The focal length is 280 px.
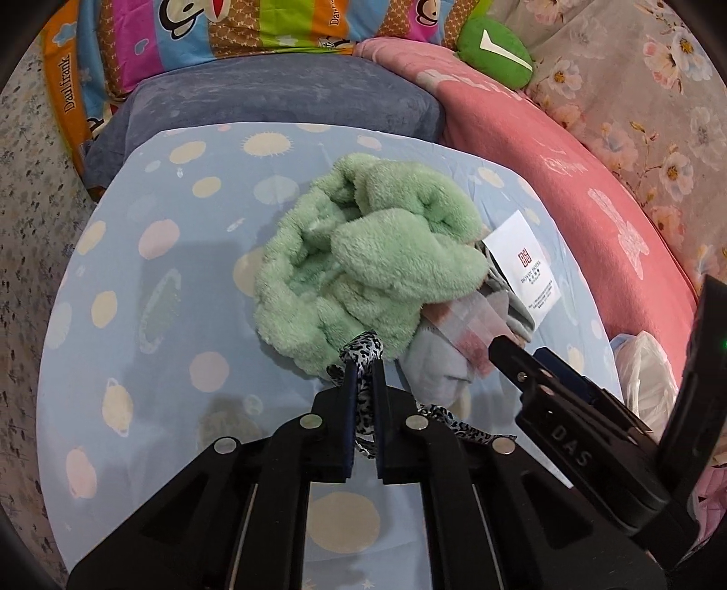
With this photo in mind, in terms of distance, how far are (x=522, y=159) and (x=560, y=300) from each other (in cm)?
33.5

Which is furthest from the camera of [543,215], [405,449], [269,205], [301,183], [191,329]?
[543,215]

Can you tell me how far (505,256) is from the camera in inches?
9.55

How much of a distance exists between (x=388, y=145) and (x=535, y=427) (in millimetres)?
378

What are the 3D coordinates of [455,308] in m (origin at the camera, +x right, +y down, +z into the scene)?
(0.063, 0.010, 0.186)

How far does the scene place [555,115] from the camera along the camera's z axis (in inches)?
30.85

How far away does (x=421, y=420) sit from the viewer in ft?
0.234

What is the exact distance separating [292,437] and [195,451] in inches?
5.50

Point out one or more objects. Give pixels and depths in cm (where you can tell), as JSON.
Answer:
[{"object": "leopard-print ribbon", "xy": [363, 351], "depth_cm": 13.4}, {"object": "white plastic bag", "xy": [645, 367]}, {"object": "blue spotted sheet", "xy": [150, 272], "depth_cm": 19.1}]

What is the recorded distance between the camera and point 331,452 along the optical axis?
0.064 metres

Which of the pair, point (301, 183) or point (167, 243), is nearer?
point (167, 243)

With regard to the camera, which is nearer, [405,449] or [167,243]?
[405,449]

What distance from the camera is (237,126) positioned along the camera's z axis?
1.036 ft

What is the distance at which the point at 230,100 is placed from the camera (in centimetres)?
34.9

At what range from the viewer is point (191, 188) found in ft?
0.805

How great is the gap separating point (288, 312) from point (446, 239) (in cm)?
9.4

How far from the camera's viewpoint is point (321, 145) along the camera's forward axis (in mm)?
320

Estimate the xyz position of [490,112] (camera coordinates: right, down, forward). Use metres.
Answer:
(0.287, -0.415, 0.491)
